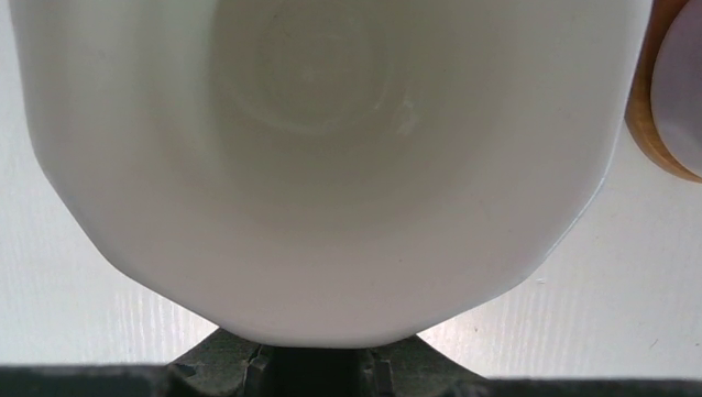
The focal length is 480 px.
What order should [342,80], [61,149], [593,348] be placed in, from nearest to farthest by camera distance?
[61,149] → [342,80] → [593,348]

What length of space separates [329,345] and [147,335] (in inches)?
6.35

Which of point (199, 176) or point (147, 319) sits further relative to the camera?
point (147, 319)

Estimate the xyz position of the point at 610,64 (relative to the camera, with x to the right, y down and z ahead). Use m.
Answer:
(0.036, -0.019, 0.069)

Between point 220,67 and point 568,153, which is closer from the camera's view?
point 568,153

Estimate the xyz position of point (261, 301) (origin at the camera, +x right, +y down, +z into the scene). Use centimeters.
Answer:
(-1.4, 1.6, 7.3)

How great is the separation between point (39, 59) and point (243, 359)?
0.053 meters

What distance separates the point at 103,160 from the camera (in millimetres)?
66

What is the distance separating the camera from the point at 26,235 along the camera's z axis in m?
0.191

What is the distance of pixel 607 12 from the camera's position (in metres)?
0.068

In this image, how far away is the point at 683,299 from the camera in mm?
221

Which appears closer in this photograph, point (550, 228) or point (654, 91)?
point (550, 228)

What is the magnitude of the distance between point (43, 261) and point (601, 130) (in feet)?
0.696

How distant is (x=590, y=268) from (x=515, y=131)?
16.5 centimetres

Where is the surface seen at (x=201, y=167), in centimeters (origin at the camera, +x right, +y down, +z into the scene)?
(-2.5, -0.5, 7.7)

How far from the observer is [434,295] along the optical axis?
73 millimetres

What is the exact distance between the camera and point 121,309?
0.202 meters

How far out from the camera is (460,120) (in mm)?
83

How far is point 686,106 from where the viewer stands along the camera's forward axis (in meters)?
0.170

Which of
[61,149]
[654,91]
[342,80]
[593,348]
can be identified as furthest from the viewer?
[593,348]

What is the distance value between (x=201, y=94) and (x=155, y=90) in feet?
0.049

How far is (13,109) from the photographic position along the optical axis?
0.589 feet

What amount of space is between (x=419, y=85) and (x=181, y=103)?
4.5 centimetres
